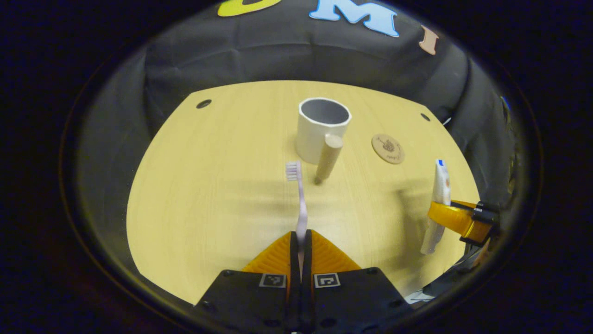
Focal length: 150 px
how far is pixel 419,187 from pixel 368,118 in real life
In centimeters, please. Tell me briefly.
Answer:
The distance from pixel 368,118 to pixel 419,187 is 26.5 cm.
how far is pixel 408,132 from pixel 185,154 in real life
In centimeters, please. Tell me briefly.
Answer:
The distance from pixel 185,154 to pixel 408,132 is 65.4 cm.
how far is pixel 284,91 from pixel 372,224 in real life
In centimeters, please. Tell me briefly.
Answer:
The distance from pixel 372,224 to pixel 284,91 is 50.1 cm.
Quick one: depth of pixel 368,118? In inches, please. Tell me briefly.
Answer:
From the lens, pixel 368,118 is about 15.1 in away.
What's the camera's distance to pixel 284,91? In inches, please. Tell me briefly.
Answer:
Pixel 284,91 is at a depth of 17.2 in.
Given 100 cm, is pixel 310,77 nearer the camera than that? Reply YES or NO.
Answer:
YES
